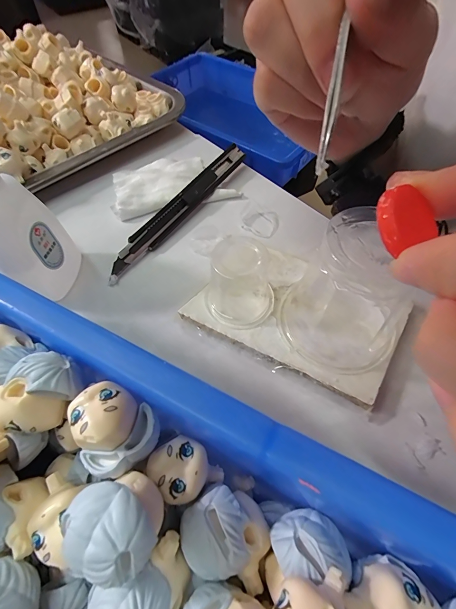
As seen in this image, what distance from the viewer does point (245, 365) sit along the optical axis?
0.532ft

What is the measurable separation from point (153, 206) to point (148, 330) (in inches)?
4.03

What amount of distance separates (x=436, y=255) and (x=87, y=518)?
106mm

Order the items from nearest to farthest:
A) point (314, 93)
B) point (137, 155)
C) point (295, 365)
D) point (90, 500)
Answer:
point (90, 500)
point (314, 93)
point (295, 365)
point (137, 155)

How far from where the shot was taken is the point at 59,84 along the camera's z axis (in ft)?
0.866

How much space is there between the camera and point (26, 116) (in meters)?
0.234

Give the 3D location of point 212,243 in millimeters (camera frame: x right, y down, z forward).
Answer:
(-11, -42, 208)

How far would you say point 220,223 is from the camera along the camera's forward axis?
0.220m

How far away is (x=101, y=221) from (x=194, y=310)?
0.113m

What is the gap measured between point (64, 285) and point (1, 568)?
134 mm

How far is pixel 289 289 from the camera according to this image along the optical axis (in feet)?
0.578

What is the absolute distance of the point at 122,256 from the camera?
7.66 inches

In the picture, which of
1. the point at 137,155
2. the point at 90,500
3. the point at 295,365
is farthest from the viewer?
the point at 137,155

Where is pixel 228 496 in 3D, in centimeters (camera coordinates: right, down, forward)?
(0.0, 5.8, 9.2)

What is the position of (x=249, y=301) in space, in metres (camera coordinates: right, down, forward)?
(0.012, -0.002, 0.172)

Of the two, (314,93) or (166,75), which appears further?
(166,75)

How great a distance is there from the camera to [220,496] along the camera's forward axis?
0.302ft

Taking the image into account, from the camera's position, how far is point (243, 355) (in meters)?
0.166

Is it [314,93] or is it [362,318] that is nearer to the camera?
[314,93]

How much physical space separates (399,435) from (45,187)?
0.277m

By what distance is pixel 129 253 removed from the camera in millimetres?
197

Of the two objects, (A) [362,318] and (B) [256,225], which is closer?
(A) [362,318]

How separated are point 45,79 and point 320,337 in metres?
0.344
